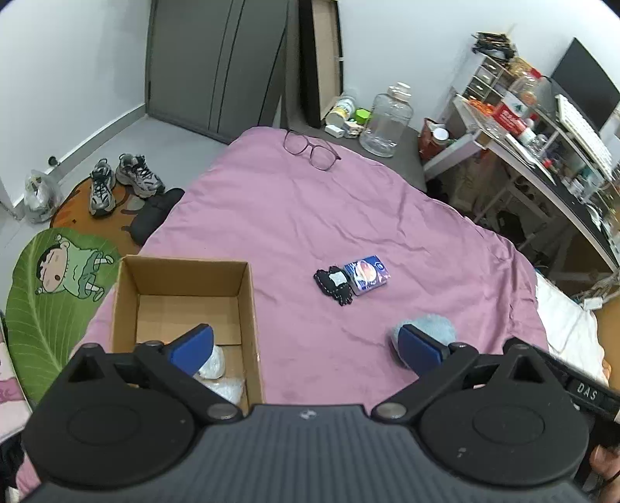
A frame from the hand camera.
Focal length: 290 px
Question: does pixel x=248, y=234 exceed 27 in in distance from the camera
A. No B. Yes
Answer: A

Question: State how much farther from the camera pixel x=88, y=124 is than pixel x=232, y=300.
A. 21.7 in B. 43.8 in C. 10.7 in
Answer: A

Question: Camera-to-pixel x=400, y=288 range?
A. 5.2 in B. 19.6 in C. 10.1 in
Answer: B

